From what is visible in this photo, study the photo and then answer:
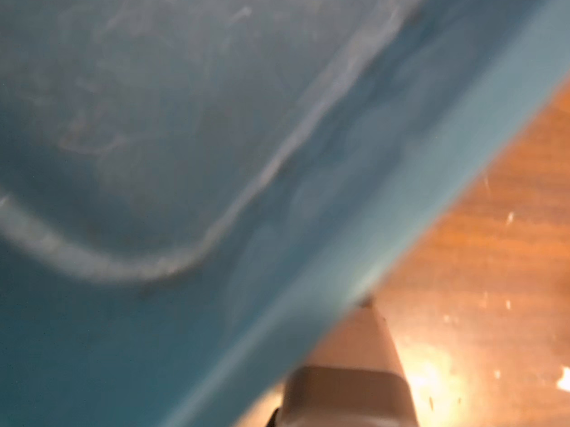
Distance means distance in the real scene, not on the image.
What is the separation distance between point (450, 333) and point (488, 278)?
21 mm

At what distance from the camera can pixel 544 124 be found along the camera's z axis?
79 millimetres

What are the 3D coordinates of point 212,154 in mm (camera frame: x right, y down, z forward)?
(-18, -15, 86)

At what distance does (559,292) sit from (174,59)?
0.13m

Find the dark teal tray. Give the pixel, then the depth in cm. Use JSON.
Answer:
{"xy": [134, 131], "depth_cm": 8.6}

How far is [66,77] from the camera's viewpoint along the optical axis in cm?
8.5

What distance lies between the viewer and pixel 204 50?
0.08 metres

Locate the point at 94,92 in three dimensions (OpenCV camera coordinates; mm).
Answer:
(-46, -28, 85)

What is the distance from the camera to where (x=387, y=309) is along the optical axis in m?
0.09

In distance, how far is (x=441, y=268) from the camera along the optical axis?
0.291ft

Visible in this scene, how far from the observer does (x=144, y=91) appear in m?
0.08

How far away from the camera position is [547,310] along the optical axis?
9.0 centimetres

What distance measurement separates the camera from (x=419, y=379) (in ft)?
0.32

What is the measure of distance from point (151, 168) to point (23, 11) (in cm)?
4.1

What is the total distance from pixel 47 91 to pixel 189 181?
38 millimetres
